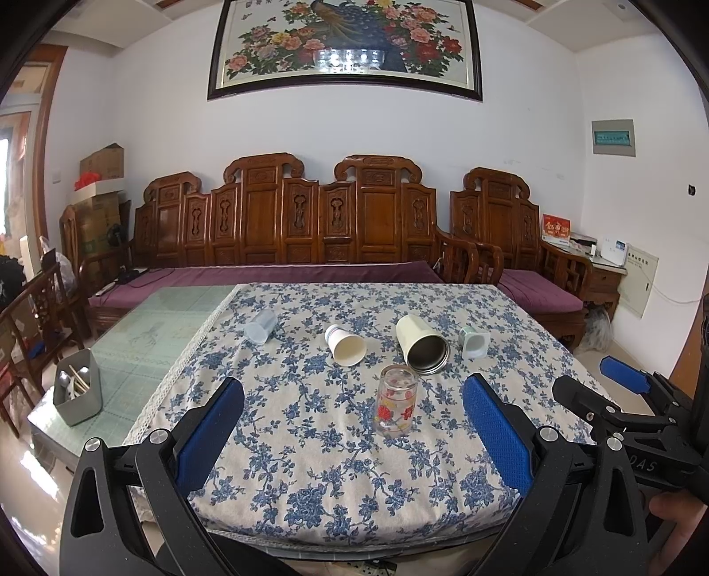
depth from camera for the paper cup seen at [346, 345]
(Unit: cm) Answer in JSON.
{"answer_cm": 53.7}
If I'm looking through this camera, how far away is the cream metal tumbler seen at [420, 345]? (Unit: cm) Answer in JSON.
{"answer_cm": 54.2}
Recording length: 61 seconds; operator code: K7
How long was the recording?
The recording was 61 seconds long.
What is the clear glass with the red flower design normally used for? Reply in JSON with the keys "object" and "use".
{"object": "clear glass with a red flower design", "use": "holding drinks"}
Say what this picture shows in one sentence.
Several cups sit on a cloth-covered table in a room with carved wooden seating, with dark gripper parts in the foreground.
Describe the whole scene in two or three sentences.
A table with a patterned cloth stands in a white-walled room, with a few cups standing or lying on it. Behind it are carved wooden seats with purple cushions, and a large framed picture of flowers and a peacock hangs above them. Black gripper arms with blue pads reach in from the bottom and right.
